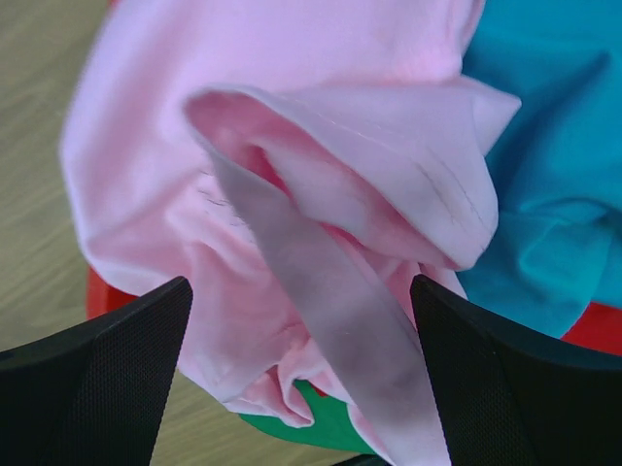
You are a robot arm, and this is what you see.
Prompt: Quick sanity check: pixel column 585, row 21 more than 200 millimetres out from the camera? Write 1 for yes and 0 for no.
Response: 0

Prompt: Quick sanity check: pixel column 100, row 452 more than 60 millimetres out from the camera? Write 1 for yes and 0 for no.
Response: 1

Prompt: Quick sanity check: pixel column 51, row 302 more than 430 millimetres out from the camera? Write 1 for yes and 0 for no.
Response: 0

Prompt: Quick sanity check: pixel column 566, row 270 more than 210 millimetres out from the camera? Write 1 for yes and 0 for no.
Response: 0

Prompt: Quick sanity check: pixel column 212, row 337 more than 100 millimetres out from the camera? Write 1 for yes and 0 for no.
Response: 1

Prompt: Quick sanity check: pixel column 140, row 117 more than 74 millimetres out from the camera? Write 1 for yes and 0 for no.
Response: 1

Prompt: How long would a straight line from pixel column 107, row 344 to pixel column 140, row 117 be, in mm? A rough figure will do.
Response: 128

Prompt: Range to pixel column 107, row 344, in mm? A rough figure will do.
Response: 91

